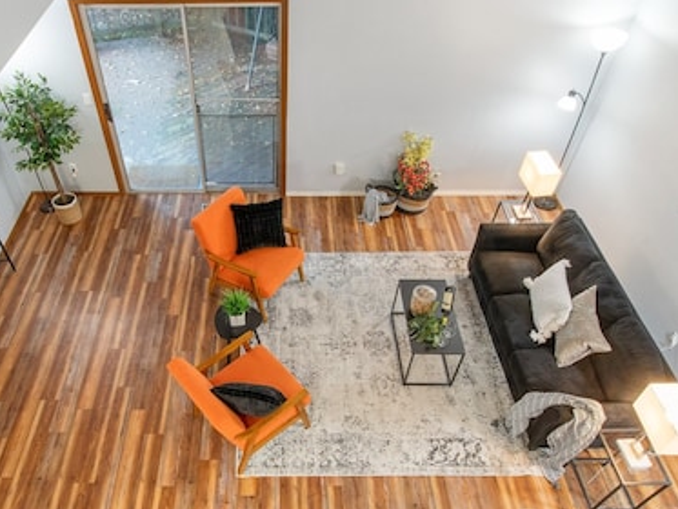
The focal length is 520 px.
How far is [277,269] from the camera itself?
14.5 feet

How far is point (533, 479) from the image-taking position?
12.4 feet

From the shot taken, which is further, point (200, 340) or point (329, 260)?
point (329, 260)

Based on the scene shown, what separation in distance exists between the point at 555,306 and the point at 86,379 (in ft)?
11.9

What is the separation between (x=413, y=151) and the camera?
544cm

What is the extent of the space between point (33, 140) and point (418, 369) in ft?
13.1

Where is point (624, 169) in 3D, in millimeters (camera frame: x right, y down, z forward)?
(2420, -713, 5094)

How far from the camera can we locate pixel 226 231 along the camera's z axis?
4447 millimetres

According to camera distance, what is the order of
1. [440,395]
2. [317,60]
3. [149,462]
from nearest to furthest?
[149,462], [440,395], [317,60]

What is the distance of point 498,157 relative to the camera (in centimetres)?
589

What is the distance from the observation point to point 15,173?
16.8 feet

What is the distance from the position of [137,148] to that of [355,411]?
3.67 meters

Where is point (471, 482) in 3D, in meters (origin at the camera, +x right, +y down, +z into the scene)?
(0.88, 1.58, 3.71)

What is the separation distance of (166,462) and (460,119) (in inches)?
167

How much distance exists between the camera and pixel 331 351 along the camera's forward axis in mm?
4362

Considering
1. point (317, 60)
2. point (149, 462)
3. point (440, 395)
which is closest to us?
point (149, 462)

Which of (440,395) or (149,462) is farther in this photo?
(440,395)

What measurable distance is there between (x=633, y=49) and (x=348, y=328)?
3427 millimetres

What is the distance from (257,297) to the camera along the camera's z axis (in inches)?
171

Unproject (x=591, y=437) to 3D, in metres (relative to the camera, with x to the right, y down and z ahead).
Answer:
(1.53, 1.15, 3.49)

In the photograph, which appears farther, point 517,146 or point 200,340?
point 517,146

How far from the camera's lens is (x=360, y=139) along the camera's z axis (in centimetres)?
554

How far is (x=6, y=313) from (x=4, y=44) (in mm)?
2854
